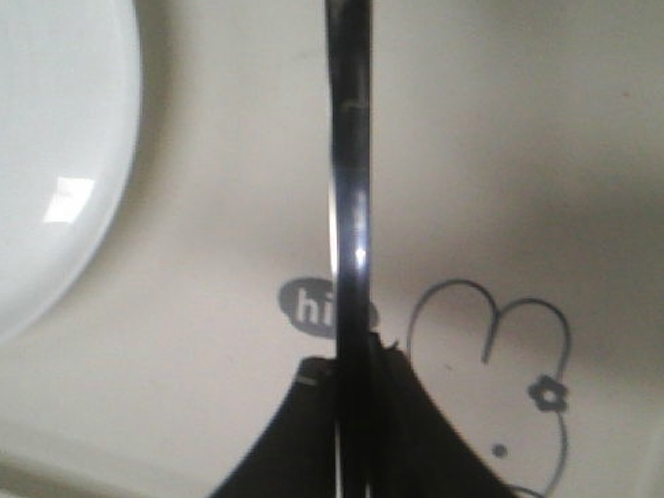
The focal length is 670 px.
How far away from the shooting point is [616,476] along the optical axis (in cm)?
20.8

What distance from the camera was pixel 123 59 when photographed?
193mm

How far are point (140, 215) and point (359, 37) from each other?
14.5 centimetres

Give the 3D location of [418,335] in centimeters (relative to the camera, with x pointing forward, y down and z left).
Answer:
(20.8, 2.7, -2.7)

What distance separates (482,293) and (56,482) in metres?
0.15

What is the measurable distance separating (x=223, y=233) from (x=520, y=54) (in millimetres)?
104

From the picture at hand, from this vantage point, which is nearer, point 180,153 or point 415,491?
point 415,491

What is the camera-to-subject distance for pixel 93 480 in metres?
0.23

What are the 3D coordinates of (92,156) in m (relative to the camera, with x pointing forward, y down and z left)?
(0.205, -0.028, 0.073)

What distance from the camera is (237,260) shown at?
0.693 ft

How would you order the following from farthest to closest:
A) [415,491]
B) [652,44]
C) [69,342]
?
[69,342]
[652,44]
[415,491]

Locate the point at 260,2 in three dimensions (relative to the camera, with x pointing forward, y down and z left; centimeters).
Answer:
(19.8, -7.3, 2.1)

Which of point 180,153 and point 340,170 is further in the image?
point 180,153

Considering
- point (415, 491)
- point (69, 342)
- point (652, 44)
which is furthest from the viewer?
point (69, 342)

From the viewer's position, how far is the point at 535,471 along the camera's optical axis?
0.690ft

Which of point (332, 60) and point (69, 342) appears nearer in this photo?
point (332, 60)

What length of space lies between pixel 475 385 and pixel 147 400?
105 millimetres

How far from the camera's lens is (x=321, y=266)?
0.21 meters

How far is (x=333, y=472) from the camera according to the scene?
94mm

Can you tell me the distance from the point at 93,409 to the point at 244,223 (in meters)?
0.08

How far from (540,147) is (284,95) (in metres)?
0.08

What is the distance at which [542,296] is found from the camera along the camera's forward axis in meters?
0.20

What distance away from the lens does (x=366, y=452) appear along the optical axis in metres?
0.11
